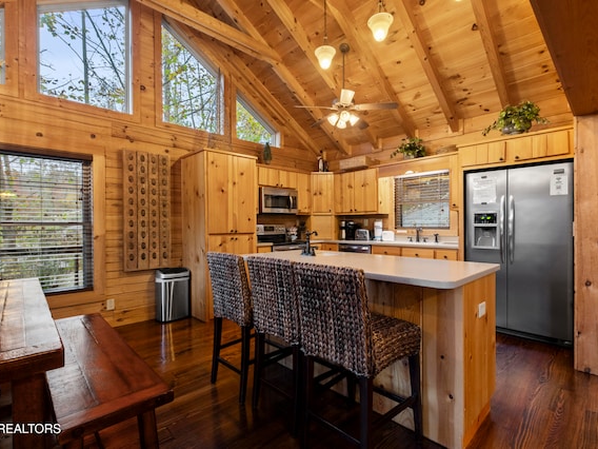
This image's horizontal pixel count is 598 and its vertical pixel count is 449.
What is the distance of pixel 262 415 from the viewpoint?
1.99m

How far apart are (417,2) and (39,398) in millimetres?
4396

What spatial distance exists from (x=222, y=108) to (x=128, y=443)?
4371 millimetres

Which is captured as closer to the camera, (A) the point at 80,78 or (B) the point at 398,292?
(B) the point at 398,292

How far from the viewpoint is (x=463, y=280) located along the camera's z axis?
4.92 feet

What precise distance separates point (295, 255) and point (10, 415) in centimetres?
207

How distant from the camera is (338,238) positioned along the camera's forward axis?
5804mm

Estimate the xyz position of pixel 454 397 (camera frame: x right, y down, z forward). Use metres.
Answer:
(0.83, 0.93, 1.64)

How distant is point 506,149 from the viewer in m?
3.35

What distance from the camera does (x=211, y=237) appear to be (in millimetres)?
3966

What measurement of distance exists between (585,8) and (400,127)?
3769mm

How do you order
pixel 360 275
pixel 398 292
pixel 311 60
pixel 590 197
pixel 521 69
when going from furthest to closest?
pixel 311 60 > pixel 521 69 > pixel 590 197 > pixel 398 292 > pixel 360 275

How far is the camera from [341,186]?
5659mm

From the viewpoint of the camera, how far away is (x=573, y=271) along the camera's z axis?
2.91 metres

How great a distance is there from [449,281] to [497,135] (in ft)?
11.9

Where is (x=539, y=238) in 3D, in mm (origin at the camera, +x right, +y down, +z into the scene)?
(2450, 146, 3094)

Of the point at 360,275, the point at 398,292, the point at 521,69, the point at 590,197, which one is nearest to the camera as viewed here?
the point at 360,275

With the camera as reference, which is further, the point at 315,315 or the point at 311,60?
the point at 311,60

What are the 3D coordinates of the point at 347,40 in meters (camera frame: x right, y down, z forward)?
(0.63, -2.36, 3.95)

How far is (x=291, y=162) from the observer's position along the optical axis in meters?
5.84

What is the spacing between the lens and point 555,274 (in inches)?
118

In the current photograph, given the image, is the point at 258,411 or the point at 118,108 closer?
the point at 258,411

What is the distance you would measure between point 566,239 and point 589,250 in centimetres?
51
